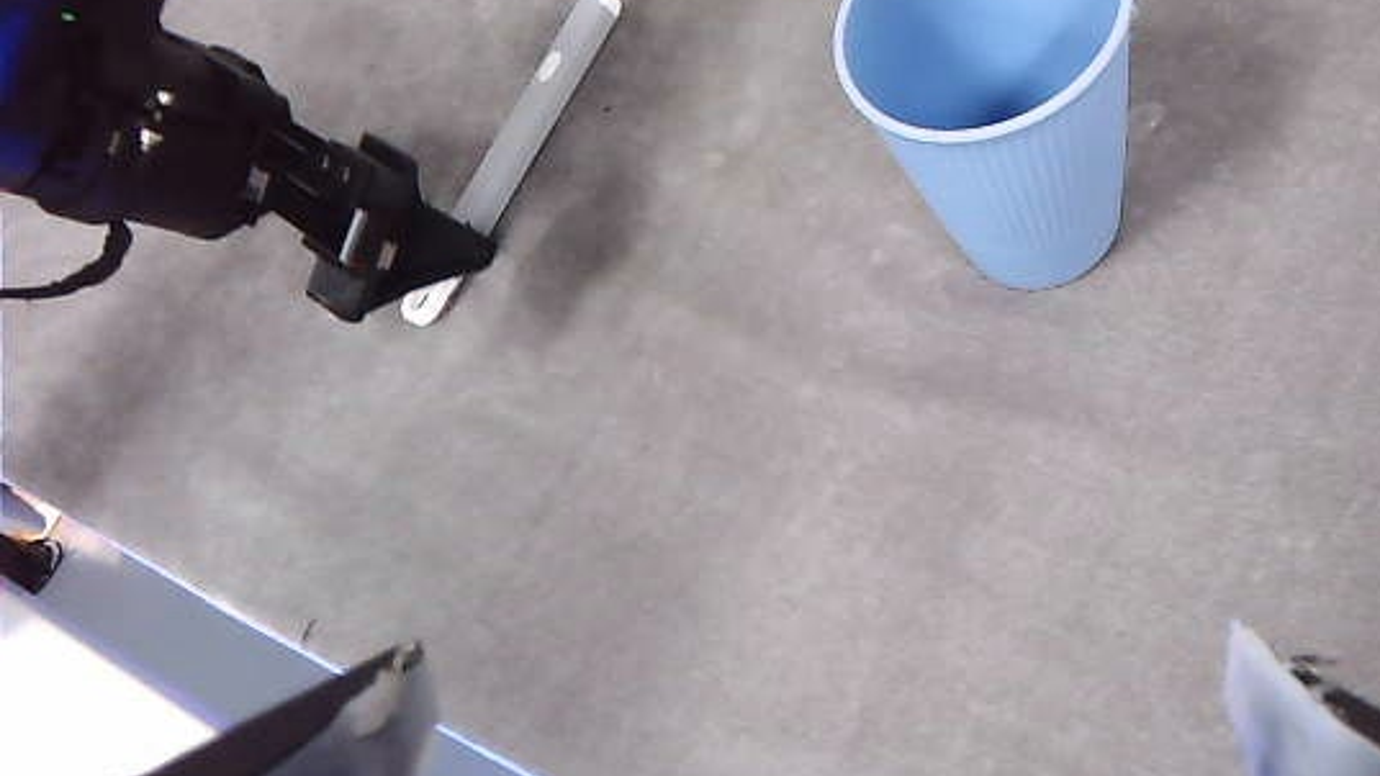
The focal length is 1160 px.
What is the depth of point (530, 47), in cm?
51.4
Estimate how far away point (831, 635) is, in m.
0.376
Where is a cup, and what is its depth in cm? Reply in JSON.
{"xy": [985, 29], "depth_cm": 36.8}
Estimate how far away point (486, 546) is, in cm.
42.9
